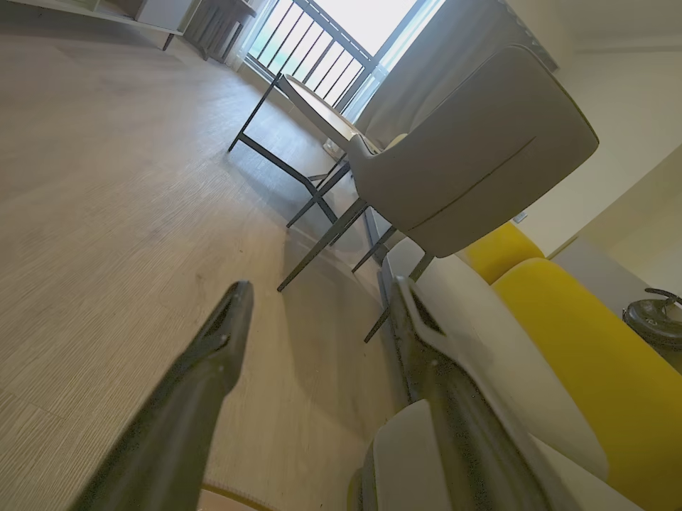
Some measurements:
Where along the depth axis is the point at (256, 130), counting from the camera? Roughly 221.5 cm.
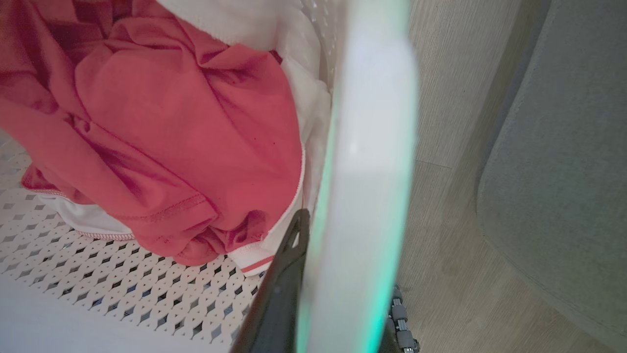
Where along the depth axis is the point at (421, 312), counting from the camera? Roughly 45.9 cm.
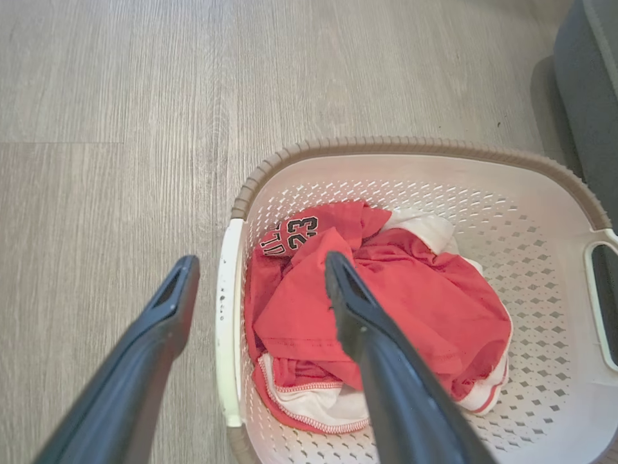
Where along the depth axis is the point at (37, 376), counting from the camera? Roughly 26.6 cm.
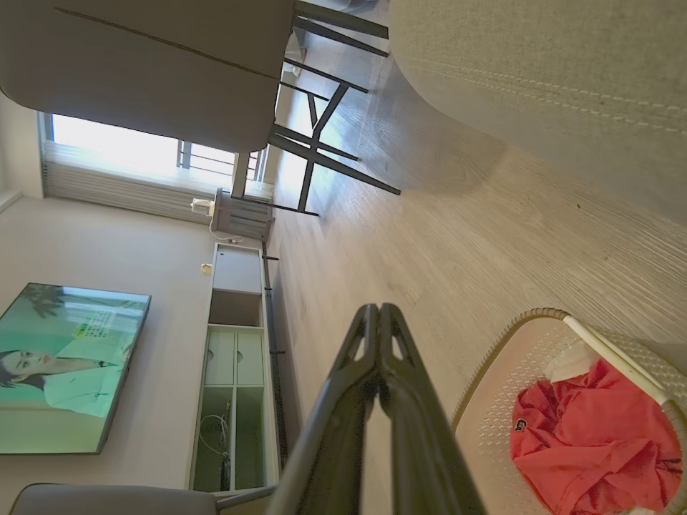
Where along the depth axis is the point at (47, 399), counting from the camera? Roughly 184.2 cm.
